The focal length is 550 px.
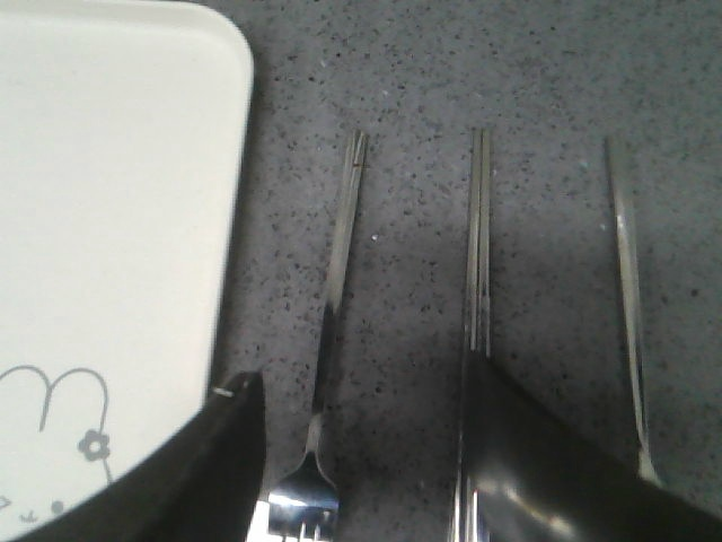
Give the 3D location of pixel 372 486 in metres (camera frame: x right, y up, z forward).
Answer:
(0.006, -0.085, 0.209)

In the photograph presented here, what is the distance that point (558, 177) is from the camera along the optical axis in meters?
0.243

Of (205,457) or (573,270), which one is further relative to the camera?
(573,270)

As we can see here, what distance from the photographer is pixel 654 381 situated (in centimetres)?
22.1

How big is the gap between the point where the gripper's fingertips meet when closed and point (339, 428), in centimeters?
10.4

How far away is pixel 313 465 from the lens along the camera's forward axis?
0.205m

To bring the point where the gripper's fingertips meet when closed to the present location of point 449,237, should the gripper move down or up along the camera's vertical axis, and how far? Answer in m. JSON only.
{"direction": "up", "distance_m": 0.041}

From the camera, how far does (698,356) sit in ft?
0.734

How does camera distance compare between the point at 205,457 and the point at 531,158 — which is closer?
the point at 205,457

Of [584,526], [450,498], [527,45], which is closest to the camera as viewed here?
[584,526]

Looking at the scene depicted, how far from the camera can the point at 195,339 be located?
0.723 ft

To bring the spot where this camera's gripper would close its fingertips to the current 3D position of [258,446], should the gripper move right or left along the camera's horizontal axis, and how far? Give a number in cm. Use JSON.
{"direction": "left", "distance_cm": 2.2}

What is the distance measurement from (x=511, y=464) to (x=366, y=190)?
0.165 m

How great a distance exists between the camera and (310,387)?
0.715ft

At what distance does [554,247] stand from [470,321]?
4.9 centimetres

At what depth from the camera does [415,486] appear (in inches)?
8.25

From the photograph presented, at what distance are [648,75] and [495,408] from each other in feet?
0.735

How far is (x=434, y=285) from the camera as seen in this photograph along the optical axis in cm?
23.0

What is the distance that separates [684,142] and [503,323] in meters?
0.117

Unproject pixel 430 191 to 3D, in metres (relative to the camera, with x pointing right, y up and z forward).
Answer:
(0.032, 0.029, 0.241)

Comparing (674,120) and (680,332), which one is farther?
(674,120)

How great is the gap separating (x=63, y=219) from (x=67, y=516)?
0.192 metres

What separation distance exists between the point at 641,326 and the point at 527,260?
0.169ft

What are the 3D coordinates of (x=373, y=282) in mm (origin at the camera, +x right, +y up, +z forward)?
(7, -10, 230)

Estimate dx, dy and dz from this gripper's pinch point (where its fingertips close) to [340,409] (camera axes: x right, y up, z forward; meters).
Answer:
(-0.010, -0.027, 0.100)

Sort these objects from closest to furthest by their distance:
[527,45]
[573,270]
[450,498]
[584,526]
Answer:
[584,526] < [450,498] < [573,270] < [527,45]

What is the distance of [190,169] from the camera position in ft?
0.784
